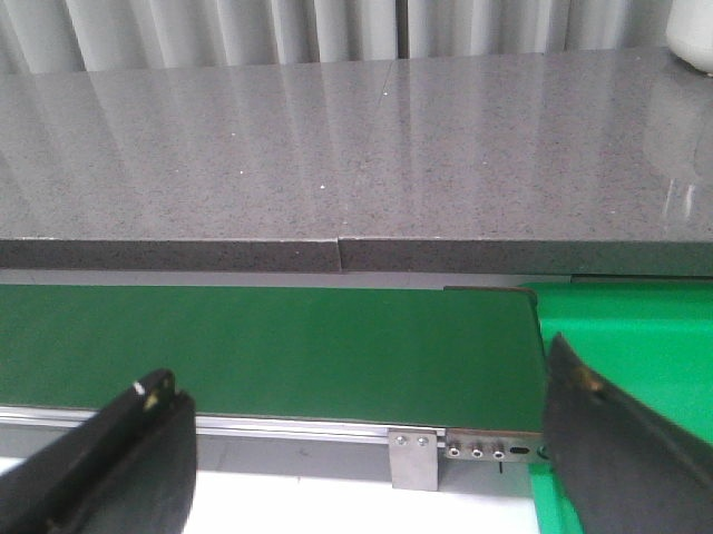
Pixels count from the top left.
How far into the scene is the green belt @ (267, 345), counting from the camera? roughly 17.9 inches
In this picture, how far from the camera is the grey speckled stone counter @ (333, 145)? roughly 28.6 inches
depth from camera for the corrugated metal wall @ (280, 28) roughly 41.6 inches
Tell me if point (99, 375) is beyond 9 inches from the camera. True or false? true
i need the depth for point (99, 276) roughly 23.5 inches
